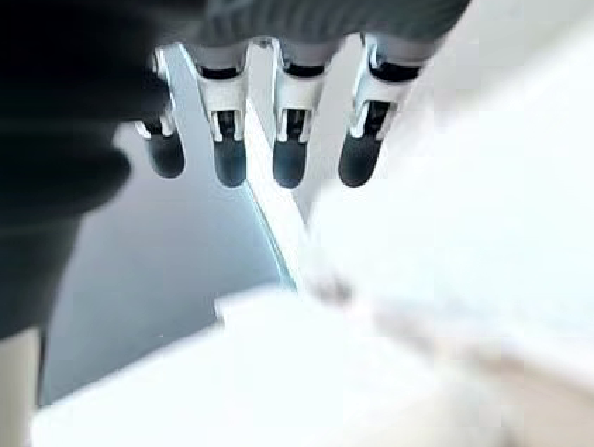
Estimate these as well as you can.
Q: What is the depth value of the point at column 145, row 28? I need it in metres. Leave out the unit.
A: 0.060
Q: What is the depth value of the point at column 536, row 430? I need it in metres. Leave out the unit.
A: 0.327
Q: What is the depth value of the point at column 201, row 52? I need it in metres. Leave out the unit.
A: 0.101
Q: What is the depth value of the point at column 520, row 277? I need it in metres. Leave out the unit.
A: 0.419
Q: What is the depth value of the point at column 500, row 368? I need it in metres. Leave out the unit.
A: 0.426
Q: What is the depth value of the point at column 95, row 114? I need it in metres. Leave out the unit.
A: 0.058
